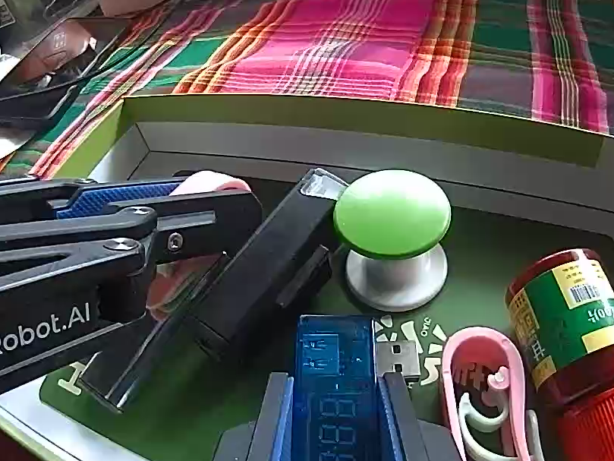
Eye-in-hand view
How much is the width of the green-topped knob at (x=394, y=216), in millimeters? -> About 26 mm.
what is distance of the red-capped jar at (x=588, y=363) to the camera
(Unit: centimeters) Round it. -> About 10 cm.
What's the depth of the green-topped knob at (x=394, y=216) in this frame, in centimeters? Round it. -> About 13 cm.
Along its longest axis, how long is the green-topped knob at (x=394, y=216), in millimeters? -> About 44 mm.
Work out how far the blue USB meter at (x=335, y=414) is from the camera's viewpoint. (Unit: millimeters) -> About 115 mm.
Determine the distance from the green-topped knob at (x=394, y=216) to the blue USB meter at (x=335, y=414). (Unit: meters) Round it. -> About 0.06 m.
